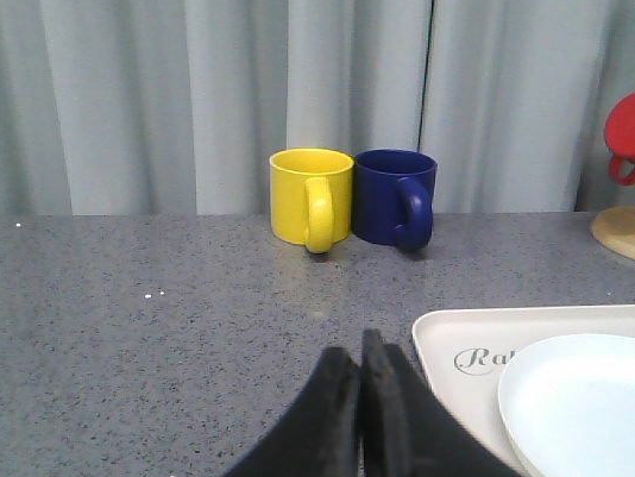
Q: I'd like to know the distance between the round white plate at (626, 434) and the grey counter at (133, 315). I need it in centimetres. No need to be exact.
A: about 38cm
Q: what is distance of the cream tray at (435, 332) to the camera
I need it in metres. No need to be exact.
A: about 0.47m
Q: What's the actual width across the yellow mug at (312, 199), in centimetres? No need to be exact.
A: about 8cm
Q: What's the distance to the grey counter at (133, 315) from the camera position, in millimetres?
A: about 481mm
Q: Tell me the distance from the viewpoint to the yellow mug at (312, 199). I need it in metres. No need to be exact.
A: about 0.56m
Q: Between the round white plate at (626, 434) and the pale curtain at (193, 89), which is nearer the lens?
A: the round white plate
